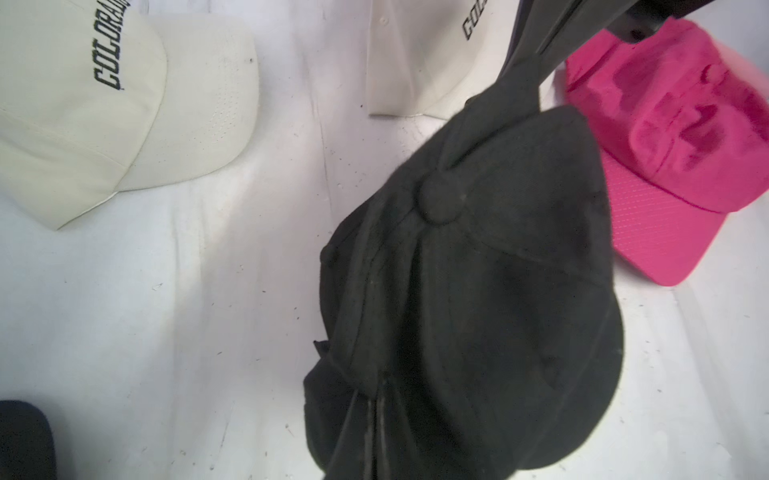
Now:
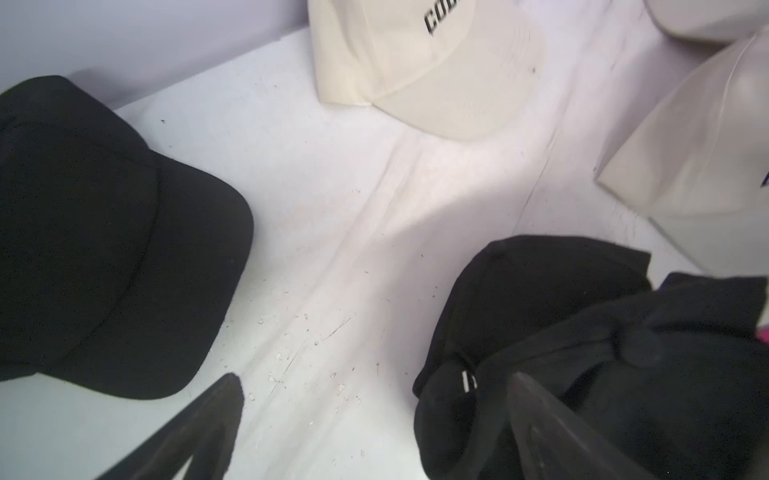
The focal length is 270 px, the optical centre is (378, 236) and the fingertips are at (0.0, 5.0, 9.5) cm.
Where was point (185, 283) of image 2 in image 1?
out of view
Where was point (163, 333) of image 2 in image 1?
out of view
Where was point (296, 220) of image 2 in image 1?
[108, 369]
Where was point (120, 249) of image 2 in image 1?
out of view
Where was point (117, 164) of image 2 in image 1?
out of view
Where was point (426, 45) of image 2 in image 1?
[129, 102]
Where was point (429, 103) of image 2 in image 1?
[176, 151]
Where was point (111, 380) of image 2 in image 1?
out of view
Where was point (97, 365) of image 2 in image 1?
out of view
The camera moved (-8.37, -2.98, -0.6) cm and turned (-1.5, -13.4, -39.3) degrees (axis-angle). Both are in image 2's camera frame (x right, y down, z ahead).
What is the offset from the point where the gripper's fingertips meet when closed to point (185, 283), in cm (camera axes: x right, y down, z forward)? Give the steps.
In image 1: out of view, so can't triangulate
Depth ≈ 20.6 cm
Right of the camera ≈ -14.8 cm
Down from the camera ≈ 3.4 cm
From the fingertips = (right, down, depth) − fingertips = (-14.8, 3.4, 20.6) − (0.0, 5.0, 9.5) = (-14.8, -1.6, 11.1) cm
Between the fingers? no
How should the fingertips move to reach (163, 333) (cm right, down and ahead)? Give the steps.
In image 1: out of view, so can't triangulate
Depth ≈ 19.9 cm
Right of the camera ≈ -15.9 cm
Down from the camera ≈ 6.8 cm
From the fingertips = (right, down, depth) − fingertips = (-15.9, 6.8, 19.9) − (0.0, 5.0, 9.5) = (-15.9, 1.8, 10.4) cm
Between the fingers? no
